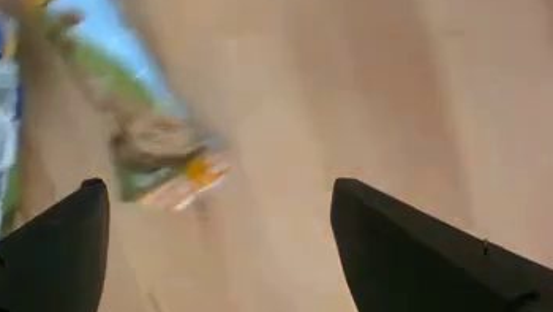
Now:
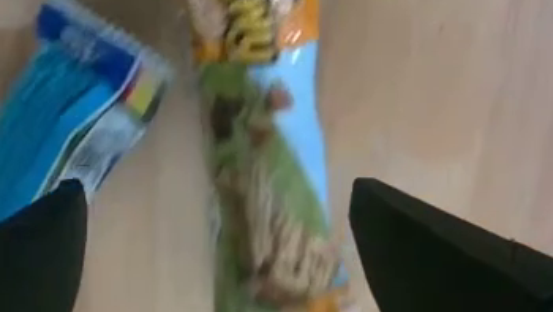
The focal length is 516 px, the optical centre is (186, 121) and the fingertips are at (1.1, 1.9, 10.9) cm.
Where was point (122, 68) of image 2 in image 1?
out of view
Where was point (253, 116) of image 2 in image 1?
[61, 34]
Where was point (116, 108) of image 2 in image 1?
[1, 59]
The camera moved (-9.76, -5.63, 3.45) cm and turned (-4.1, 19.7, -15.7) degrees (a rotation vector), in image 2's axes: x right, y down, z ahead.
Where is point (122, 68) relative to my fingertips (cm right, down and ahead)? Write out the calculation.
Match in image 1: out of view, so can't triangulate
Depth: about 11.0 cm
Right of the camera = (x - centre x) * depth / focal length = (122 - 186) * 11.0 / 516 = -1.4 cm
Down from the camera = (y - centre y) * depth / focal length = (68 - 121) * 11.0 / 516 = -1.1 cm
From the fingertips = (right, down, depth) - fingertips = (-1.4, -1.1, 11.0) - (1.1, 1.9, 10.9) = (-2.5, -3.0, 0.1) cm
Between the fingers? no
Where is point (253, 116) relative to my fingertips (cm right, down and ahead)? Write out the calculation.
Match in image 1: (61, 34)
Lens distortion: small
Corrected for the turn = (61, 34) rotated by (4.1, -19.7, 15.7) degrees = (-114, -84)
Disparity in x = -114 - 253 = -367 px
Pixels from centre = -114 - 186 = -300 px
Depth = (focal length * move right - pixels from centre * move ahead) / disparity = (516 * (-9.76) - (-300) * 3.45) / (-367) = (-5036.16 - (-1035)) / (-367) = -4001.16 / (-367) = 10.9 cm
Right of the camera = (x - centre x) * depth / focal length = (253 - 186) * 10.9 / 516 = 1.4 cm
Down from the camera = (y - centre y) * depth / focal length = (116 - 121) * 10.9 / 516 = -0.1 cm
From the fingertips = (right, down, depth) - fingertips = (1.4, -0.1, 10.9) - (1.1, 1.9, 10.9) = (0.3, -2.0, 0.0) cm
Between the fingers? no
